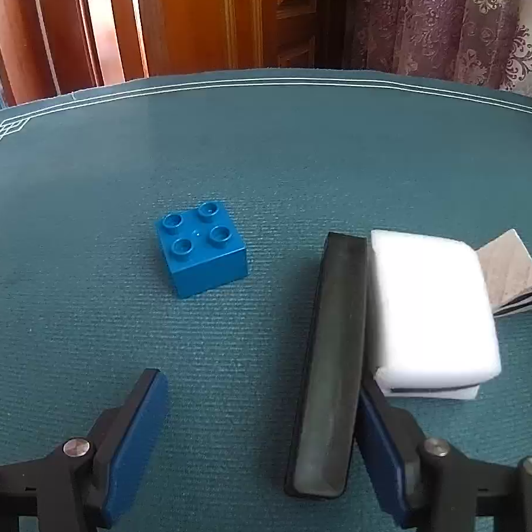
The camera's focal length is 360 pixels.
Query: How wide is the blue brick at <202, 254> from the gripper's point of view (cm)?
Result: 3.2 cm
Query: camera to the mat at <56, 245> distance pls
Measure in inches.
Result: 6.9 in
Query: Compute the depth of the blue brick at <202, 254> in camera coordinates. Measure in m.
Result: 0.140 m
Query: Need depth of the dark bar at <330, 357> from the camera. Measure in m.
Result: 0.105 m
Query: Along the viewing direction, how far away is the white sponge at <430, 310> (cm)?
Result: 11.2 cm
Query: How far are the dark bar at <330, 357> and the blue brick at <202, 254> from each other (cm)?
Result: 6.5 cm
